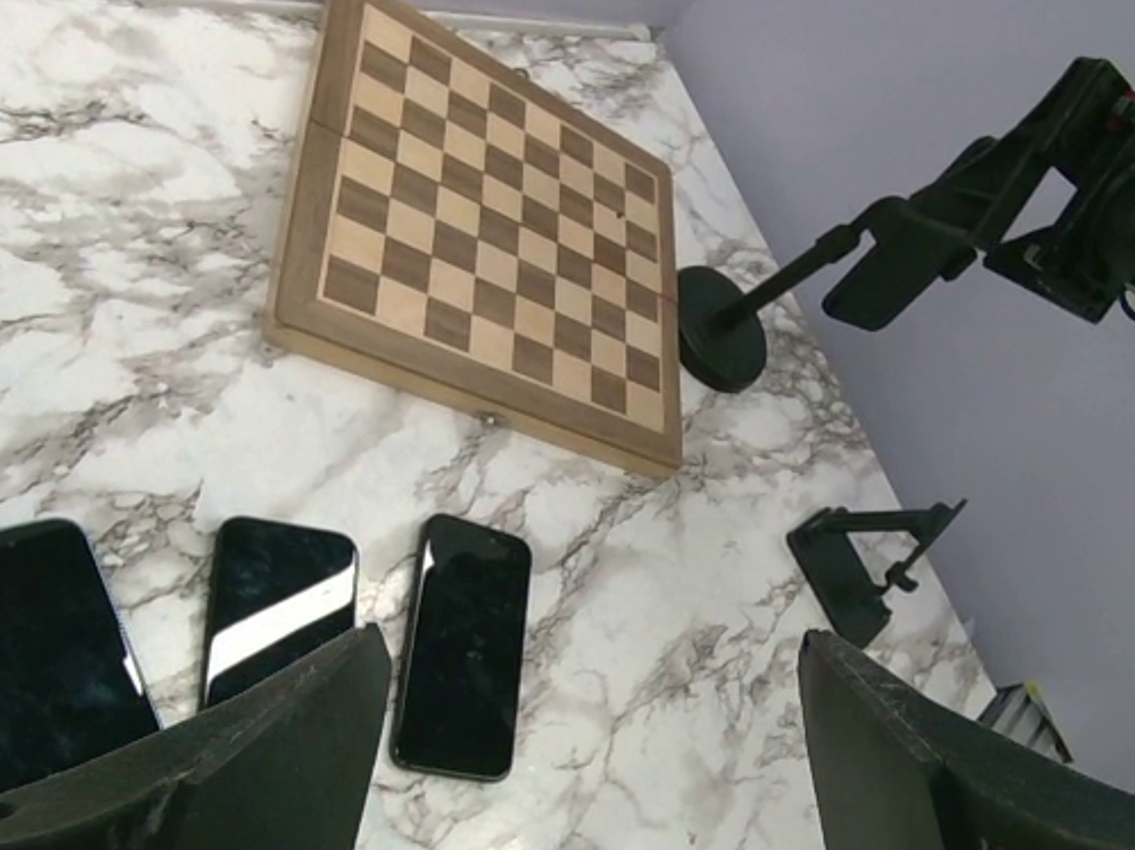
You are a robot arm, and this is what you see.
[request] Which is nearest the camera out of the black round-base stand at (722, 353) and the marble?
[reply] The marble
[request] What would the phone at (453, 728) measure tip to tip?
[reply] Approx. 0.143 metres
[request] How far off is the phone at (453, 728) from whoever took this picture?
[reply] Approx. 0.481 metres
